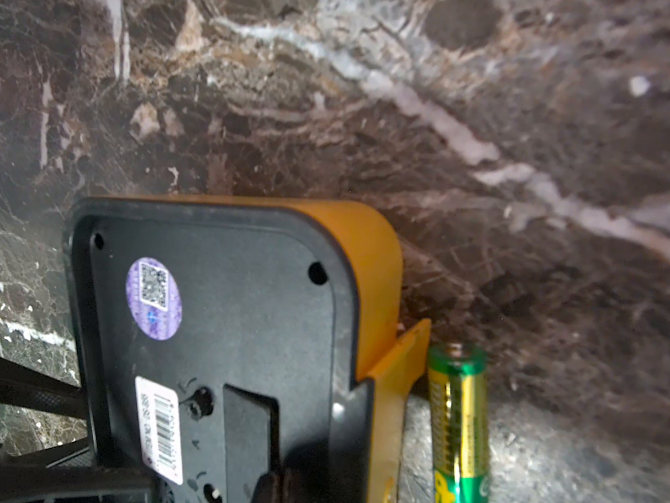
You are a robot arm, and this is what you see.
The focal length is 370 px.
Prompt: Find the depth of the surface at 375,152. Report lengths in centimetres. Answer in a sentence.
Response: The camera is separated from the surface at 375,152 by 10.8 cm.

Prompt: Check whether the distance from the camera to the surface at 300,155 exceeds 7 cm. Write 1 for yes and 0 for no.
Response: 1

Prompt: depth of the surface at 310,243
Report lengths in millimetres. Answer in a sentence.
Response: Along the camera's viewing axis, the surface at 310,243 is 76 mm out.

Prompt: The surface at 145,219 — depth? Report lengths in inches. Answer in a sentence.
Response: The surface at 145,219 lies at roughly 3.7 in from the camera.

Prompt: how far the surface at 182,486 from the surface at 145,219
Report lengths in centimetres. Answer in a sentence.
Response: The segment joining the surface at 182,486 and the surface at 145,219 has a length of 8.0 cm.

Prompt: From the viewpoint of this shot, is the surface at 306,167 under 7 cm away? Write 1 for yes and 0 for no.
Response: 0

